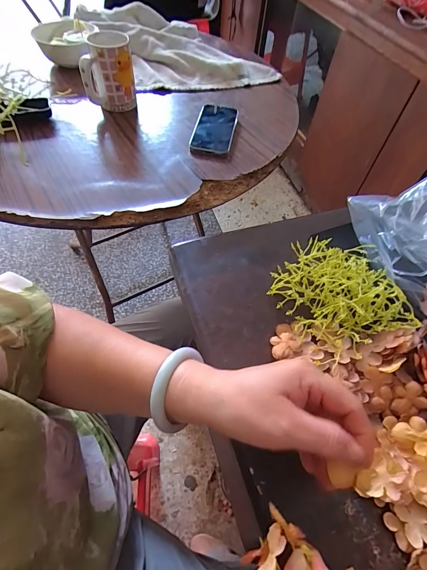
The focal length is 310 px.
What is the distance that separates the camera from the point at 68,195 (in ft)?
1.71

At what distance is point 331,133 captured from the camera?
4.456 ft

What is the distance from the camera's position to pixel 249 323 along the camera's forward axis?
0.35m

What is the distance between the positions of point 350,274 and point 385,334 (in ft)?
0.25

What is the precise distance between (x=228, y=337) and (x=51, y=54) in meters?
0.87

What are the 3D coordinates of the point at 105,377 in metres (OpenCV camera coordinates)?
(-0.095, 0.081, 0.267)

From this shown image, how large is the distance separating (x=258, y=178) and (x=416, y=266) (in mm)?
326

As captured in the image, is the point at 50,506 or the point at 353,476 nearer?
the point at 353,476

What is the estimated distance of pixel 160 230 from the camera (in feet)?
4.91

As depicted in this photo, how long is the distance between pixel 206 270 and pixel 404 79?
103.8 cm

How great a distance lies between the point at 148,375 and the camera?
25.8cm

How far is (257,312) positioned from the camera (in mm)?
362

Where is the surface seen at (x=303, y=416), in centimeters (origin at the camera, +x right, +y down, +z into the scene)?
(6.1, 8.8, 20.6)

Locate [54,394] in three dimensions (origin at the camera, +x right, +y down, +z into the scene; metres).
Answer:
(-0.154, 0.106, 0.297)

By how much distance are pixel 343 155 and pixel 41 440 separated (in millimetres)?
1490

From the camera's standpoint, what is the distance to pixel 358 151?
124.5cm

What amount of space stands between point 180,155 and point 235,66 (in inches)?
15.82

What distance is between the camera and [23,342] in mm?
269

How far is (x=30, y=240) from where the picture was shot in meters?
1.47

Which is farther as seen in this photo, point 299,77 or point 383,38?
point 299,77

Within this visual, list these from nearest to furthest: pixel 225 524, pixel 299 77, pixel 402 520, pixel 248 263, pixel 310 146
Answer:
pixel 402 520
pixel 248 263
pixel 225 524
pixel 310 146
pixel 299 77

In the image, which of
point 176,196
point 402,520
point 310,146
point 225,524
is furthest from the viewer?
point 310,146
